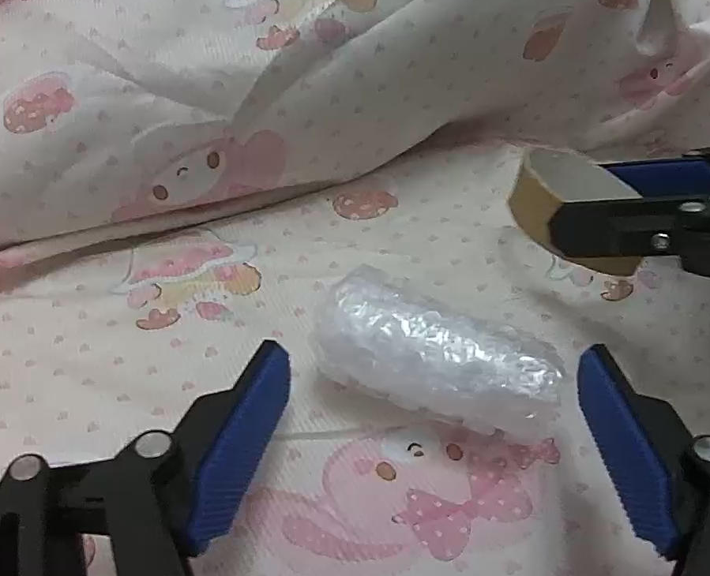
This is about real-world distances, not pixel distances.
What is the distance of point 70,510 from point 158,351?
0.252 feet

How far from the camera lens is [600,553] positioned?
0.333ft

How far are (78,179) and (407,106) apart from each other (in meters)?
0.131

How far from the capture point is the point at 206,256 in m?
0.175

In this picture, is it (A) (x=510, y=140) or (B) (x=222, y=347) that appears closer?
(B) (x=222, y=347)

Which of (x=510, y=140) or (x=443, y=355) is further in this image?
(x=510, y=140)

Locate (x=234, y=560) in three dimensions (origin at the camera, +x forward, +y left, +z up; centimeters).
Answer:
(10.2, 3.1, -6.6)

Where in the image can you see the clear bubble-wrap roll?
[436, 362]

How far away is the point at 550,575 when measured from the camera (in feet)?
0.324

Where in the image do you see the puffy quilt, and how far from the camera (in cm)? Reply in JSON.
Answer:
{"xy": [199, 15], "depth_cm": 14.9}

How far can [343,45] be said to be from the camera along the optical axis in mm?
159

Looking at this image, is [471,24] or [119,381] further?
[471,24]

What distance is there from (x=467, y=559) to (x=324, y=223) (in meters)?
0.134

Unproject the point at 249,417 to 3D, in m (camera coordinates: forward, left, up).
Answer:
(0.099, 0.023, -0.027)

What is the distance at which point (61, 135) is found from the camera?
14.0 centimetres

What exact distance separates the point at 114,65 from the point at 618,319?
20.2 centimetres

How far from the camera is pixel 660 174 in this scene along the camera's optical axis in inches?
6.07

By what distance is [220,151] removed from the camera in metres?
0.164

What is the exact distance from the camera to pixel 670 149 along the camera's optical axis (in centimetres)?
23.9
